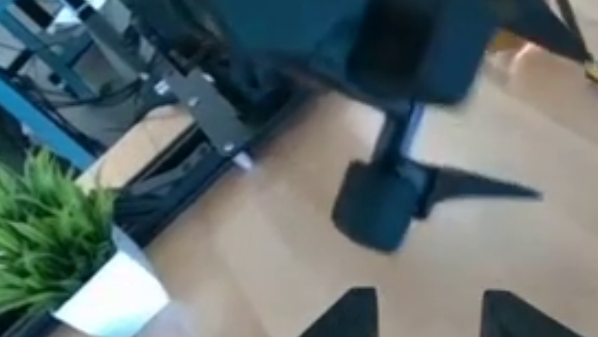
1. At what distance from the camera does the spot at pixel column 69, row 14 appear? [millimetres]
3170
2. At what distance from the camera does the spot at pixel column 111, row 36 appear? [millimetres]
2949
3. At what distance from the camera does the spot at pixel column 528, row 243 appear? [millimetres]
410
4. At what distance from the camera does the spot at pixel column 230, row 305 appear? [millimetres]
531
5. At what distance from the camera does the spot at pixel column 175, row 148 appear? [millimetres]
673
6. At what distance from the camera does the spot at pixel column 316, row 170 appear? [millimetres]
571
